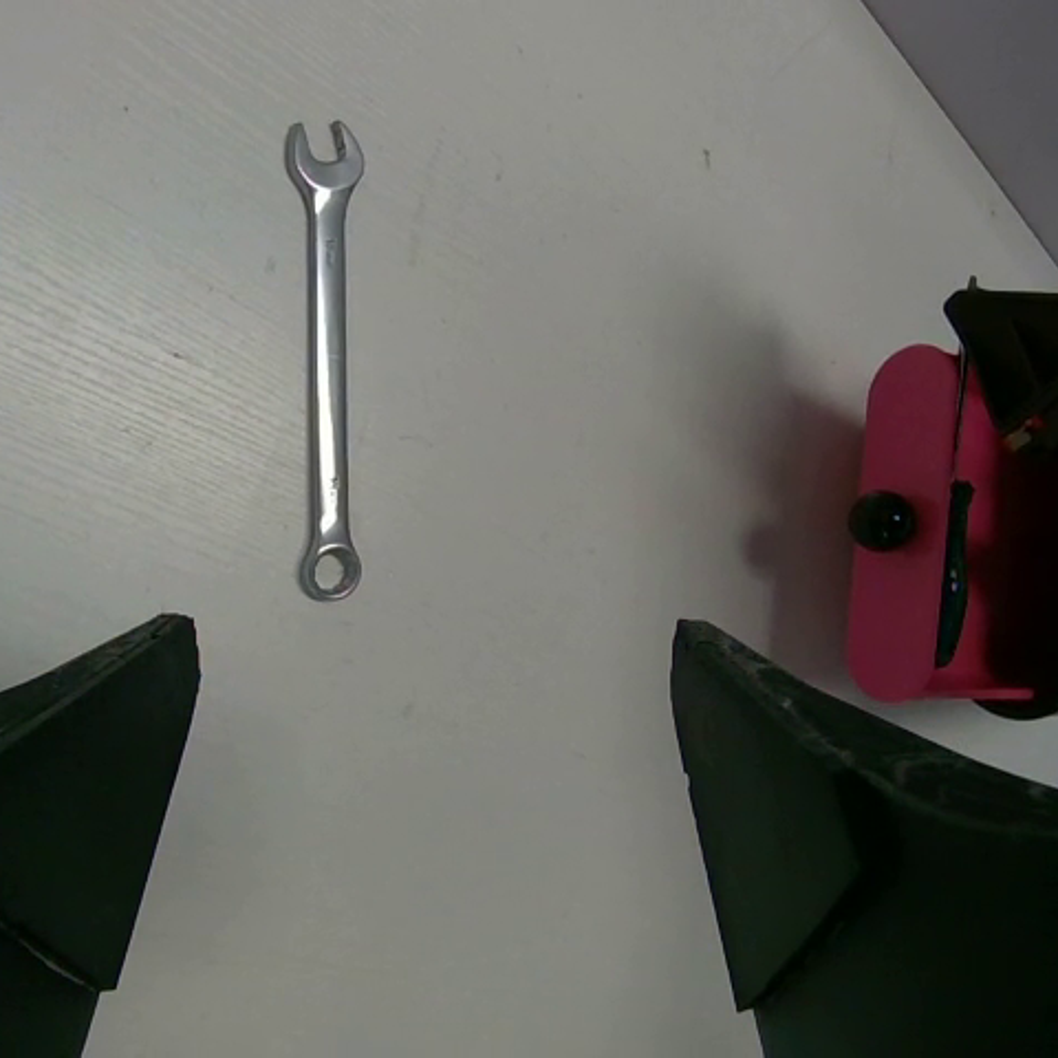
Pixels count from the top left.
The round black knob — how wide is it in reality? Give it in cm. Round it. Say it as you would aloud. Answer: three centimetres
From the camera, how far is the round black knob? Give it in cm. Round it. Say it as you would aloud. Answer: forty-two centimetres
